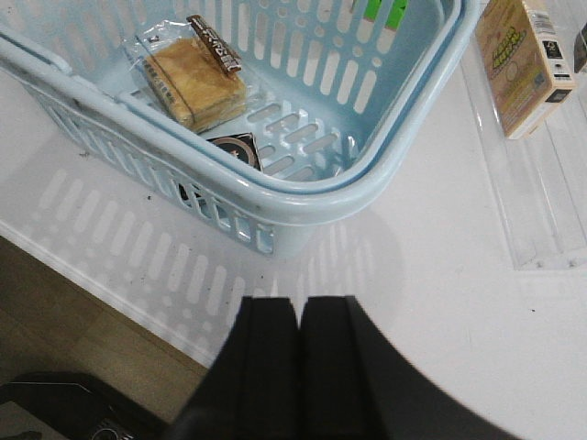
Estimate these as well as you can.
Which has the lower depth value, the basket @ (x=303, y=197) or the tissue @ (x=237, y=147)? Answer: the basket
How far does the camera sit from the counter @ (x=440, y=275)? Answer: around 0.408 metres
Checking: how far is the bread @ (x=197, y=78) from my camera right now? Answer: around 0.409 metres
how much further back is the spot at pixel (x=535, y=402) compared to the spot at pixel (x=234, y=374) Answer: around 0.285 metres
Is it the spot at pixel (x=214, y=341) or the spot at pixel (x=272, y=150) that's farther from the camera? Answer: the spot at pixel (x=272, y=150)
